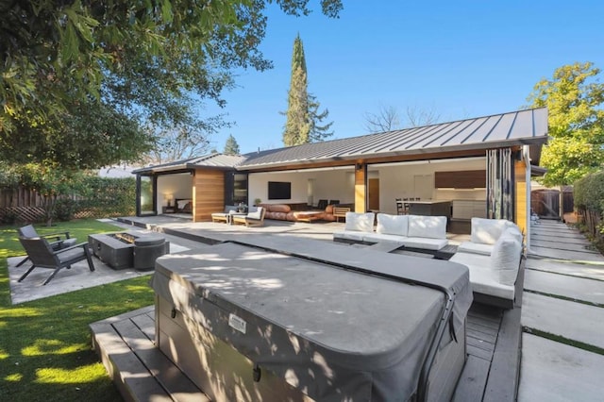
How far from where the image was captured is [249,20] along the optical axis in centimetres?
516

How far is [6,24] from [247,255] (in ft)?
7.15

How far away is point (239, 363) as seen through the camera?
5.32 ft

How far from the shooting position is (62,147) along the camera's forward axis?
18.6 feet

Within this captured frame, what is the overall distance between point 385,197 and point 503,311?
11898mm

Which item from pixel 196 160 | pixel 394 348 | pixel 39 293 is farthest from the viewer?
pixel 196 160

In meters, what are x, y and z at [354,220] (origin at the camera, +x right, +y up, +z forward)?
(1.29, -0.48, 7.16)

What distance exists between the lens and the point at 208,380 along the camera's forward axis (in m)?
1.88

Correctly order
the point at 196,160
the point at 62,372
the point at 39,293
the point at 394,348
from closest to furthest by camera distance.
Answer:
the point at 394,348 → the point at 62,372 → the point at 39,293 → the point at 196,160

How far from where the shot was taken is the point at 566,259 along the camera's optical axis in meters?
6.25

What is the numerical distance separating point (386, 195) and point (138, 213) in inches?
493

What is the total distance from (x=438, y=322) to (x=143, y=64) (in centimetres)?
588

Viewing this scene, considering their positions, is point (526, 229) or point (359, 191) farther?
point (359, 191)

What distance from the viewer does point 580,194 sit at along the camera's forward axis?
10102 mm

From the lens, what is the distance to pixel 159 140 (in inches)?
292

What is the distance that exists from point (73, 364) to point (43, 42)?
8.33ft

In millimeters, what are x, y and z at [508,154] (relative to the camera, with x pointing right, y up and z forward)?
(4347, 985, 6109)

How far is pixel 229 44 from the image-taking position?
18.4 feet

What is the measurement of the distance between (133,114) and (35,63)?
17.1 feet

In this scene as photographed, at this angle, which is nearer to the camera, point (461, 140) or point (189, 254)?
point (189, 254)

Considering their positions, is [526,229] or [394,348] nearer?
[394,348]

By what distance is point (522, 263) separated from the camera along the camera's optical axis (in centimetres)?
548

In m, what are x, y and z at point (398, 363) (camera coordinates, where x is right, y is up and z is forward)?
(0.38, -0.65, 1.15)
